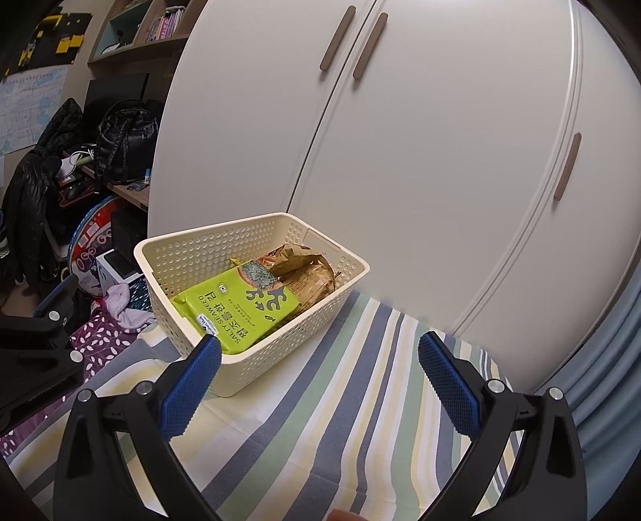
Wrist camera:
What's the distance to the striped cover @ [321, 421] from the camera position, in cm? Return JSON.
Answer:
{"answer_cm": 25.2}
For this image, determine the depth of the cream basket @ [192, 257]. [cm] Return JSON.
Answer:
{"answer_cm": 31.5}
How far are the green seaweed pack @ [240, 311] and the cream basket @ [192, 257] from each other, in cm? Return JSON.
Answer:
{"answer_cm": 13.1}
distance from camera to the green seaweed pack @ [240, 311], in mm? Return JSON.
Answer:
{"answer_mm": 247}
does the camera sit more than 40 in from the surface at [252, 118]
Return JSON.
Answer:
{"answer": false}
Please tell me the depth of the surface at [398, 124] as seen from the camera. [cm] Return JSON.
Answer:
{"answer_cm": 36.4}
